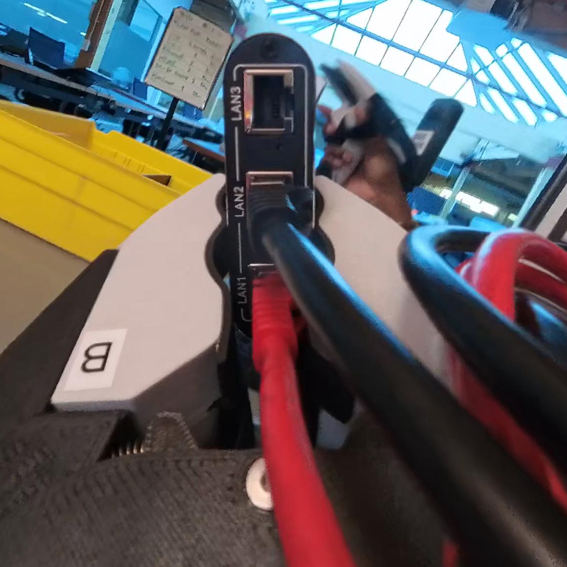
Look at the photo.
In terms of distance to the camera, between the surface at <58, 246> and the surface at <518, 306> the larger belongs to the surface at <58, 246>.
By my estimate, the surface at <342, 286> is 63 millimeters from the camera.
The real-world distance between the surface at <342, 286> and the surface at <370, 294> is approximately 23 millimeters.
Straight-line distance, the surface at <312, 122> to the surface at <58, 246>: 374 millimeters.
